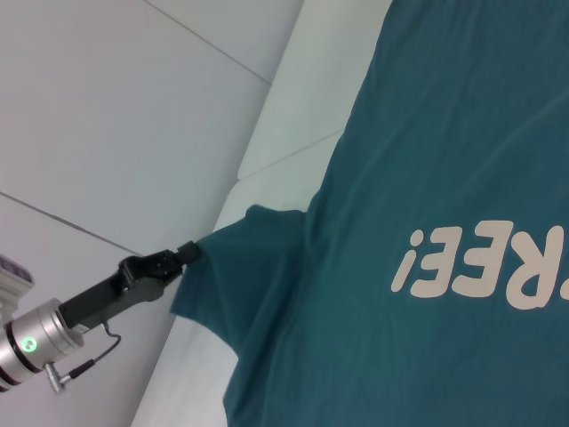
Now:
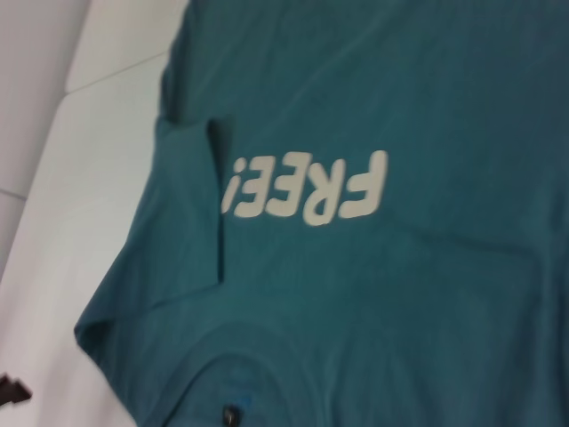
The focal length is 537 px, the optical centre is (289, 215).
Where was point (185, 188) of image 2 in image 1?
[351, 265]
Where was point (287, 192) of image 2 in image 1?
[482, 268]
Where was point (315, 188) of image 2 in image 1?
[521, 262]
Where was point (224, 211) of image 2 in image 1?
[396, 290]
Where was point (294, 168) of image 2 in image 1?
[491, 239]
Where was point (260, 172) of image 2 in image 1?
[443, 245]
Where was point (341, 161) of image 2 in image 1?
[560, 229]
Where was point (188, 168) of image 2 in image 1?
[356, 244]
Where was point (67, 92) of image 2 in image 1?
[239, 179]
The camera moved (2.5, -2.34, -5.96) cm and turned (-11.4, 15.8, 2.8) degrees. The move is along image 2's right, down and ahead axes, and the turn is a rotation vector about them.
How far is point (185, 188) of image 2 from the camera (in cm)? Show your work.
Same point in image 1: (351, 265)
Lens distortion: small
Without the rotation = (351, 265) rotated by (11.4, -15.8, -2.8) degrees = (201, 158)
Disparity in y = 158 - 188 = -30 px
Pixels from centre = 158 - 215 = -57 px
Depth = (focal length * move down - pixels from centre * move ahead) / disparity = (537 * (-2.34) - (-57) * (-5.96)) / (-30) = (-1256.58 - 339.72) / (-30) = -1596.3 / (-30) = 53.2 cm
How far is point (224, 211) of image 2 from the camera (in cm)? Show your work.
Same point in image 1: (396, 290)
Lens distortion: small
Without the rotation = (396, 290) rotated by (11.4, -15.8, -2.8) degrees = (247, 180)
Disparity in y = 180 - 211 = -31 px
Pixels from centre = 180 - 215 = -35 px
Depth = (focal length * move down - pixels from centre * move ahead) / disparity = (537 * (-2.34) - (-35) * (-5.96)) / (-31) = (-1256.58 - 208.6) / (-31) = -1465.18 / (-31) = 47.3 cm
